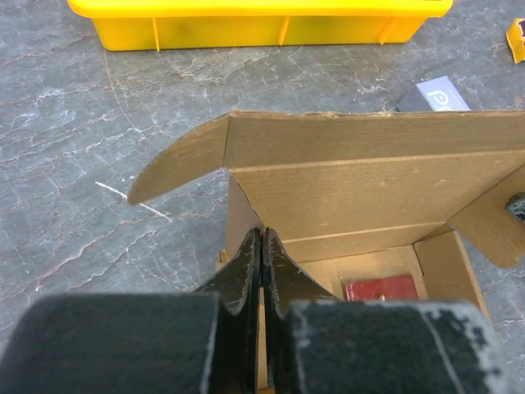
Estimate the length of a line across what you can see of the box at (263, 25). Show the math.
Real size: about 33.7 cm
Edge pixels: (94, 25), (421, 25)
Size in pixels = 421 - 94 = 327 px
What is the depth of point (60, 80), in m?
0.284
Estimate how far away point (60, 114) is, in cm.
27.3
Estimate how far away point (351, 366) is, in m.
0.029
